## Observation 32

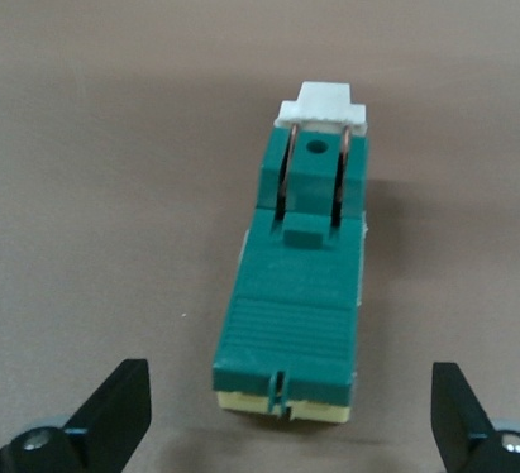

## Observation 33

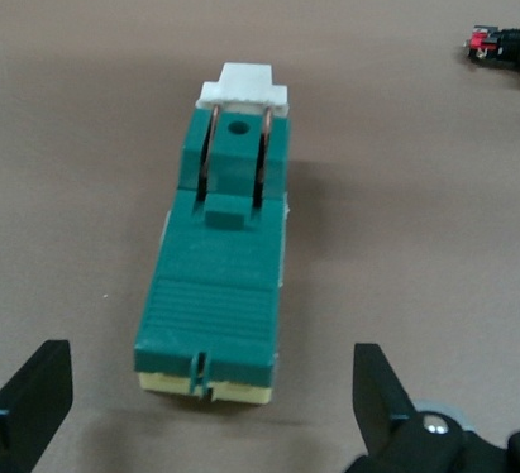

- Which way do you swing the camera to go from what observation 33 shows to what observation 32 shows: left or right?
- left
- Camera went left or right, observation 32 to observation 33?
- right
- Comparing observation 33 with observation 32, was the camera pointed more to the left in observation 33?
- no
